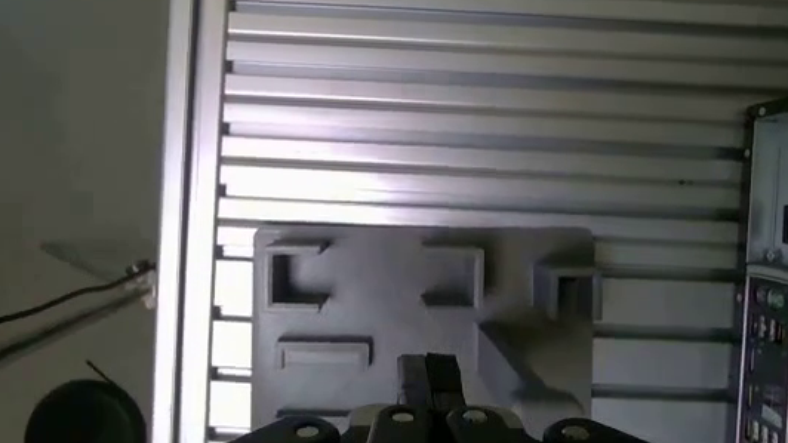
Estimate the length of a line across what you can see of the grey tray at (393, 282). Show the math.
Physical size ≈ 21.4 cm
Opposite edges: (255, 327), (591, 333)
Size in pixels = √((591 - 255)² + (333 - 327)²) = 336 px
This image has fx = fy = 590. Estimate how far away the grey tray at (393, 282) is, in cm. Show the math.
Depth = focal length · physical size / size in pixels = 590 · 21.4 / 336 = 37.6 cm
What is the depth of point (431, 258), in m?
0.370
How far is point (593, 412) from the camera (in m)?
0.379
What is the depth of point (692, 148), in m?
0.375
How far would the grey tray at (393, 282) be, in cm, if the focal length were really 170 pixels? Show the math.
Depth = focal length · physical size / size in pixels = 170 · 21.4 / 336 = 10.8 cm
